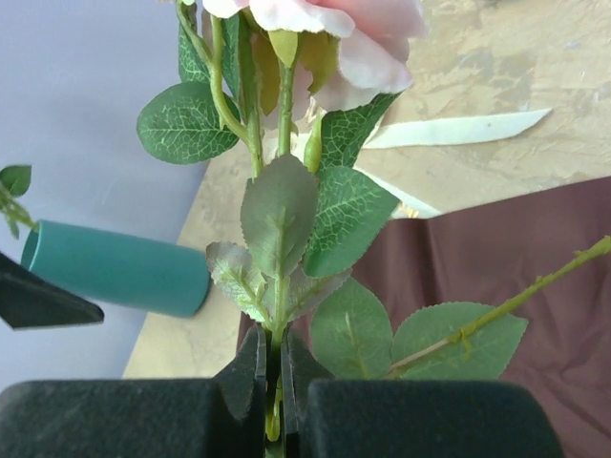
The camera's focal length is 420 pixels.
If the camera were level and pointing due north, would the teal vase be toward the east or west?
west
Which side border of the image, left or right, has more space between it and the maroon wrapping paper at (x=596, y=360)?
left
